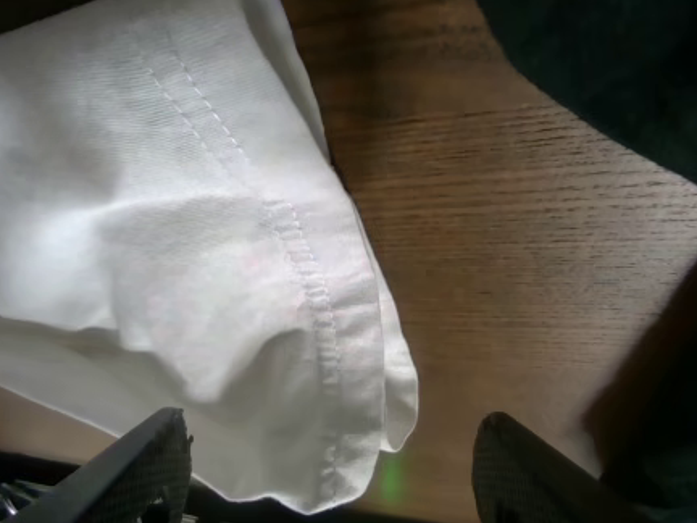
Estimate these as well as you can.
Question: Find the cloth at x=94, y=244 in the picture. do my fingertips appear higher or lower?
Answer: lower

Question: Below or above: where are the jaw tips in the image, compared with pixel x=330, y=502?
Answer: above

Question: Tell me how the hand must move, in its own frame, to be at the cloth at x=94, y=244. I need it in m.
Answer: left 0.063m; up 0.014m; forward 0.053m

